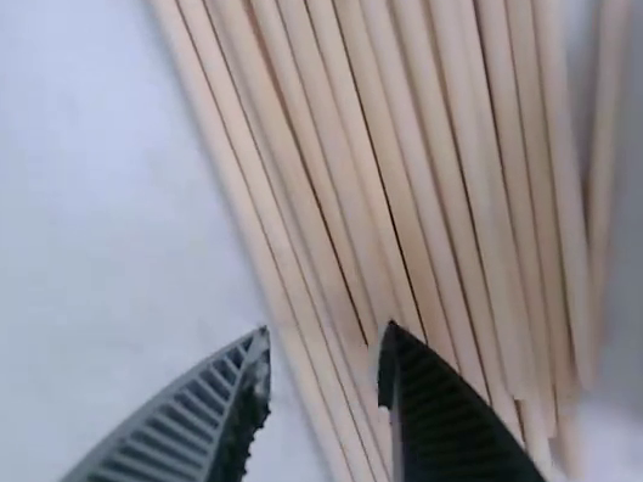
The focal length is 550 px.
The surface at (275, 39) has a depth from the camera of 0.128 m.
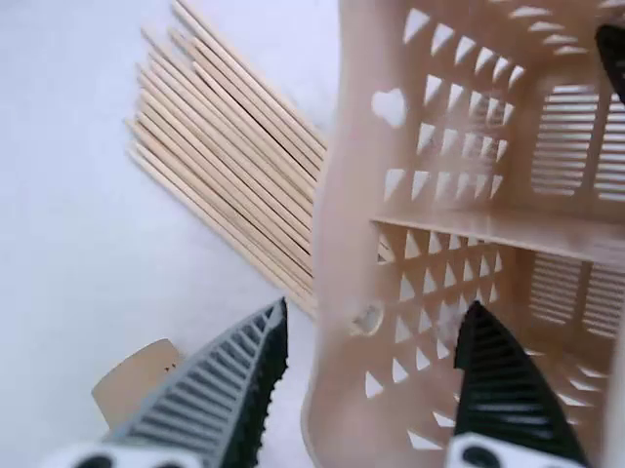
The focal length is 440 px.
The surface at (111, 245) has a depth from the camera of 0.304 m.
